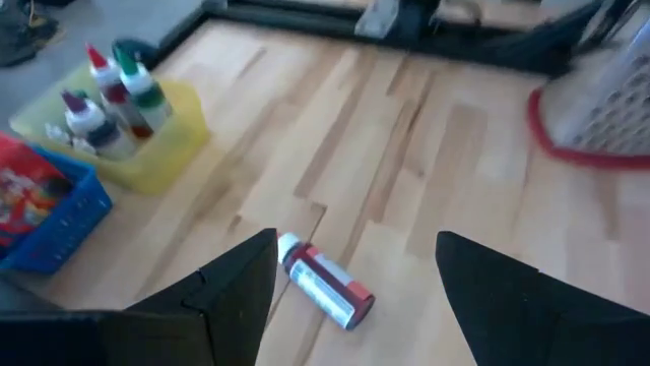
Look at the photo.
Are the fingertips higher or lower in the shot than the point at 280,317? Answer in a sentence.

In the shot, the fingertips appear higher than the point at 280,317.

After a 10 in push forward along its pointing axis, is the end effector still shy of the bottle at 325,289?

No.

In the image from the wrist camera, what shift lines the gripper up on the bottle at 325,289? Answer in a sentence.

Go 0.5 in to the left and 4.5 in down.

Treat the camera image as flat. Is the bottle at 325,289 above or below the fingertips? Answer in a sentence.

In the camera image, the bottle at 325,289 is below the fingertips.

